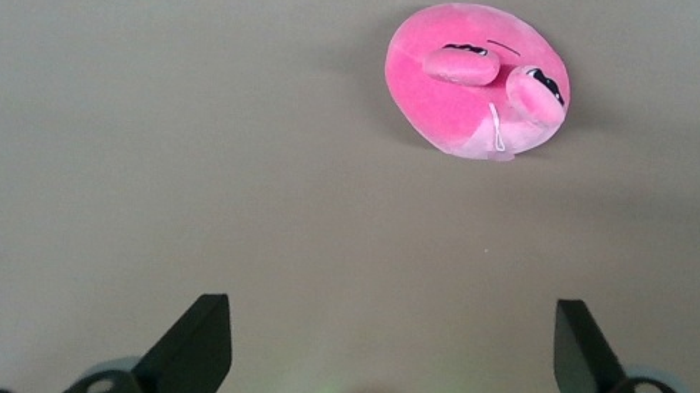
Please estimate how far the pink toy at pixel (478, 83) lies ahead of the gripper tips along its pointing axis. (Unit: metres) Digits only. 0.291
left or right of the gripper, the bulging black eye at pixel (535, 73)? right
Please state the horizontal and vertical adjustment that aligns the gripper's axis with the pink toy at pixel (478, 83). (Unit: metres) 0.051 right; 0.071 up
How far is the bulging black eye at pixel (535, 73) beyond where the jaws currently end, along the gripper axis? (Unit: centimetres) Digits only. 30.4
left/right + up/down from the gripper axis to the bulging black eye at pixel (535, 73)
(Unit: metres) 0.099 right; 0.080 up
